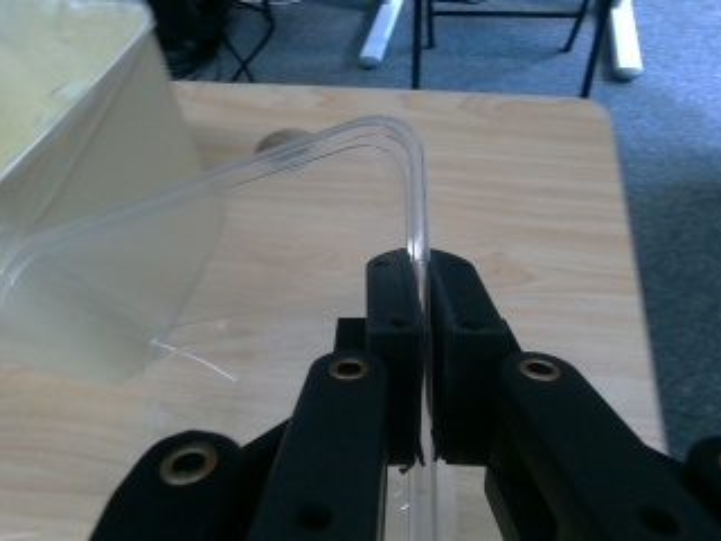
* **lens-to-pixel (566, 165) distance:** 13.9 inches
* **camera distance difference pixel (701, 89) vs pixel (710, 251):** 11.7 inches
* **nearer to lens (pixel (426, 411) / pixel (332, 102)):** Pixel (426, 411)
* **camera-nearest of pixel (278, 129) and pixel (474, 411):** Pixel (474, 411)
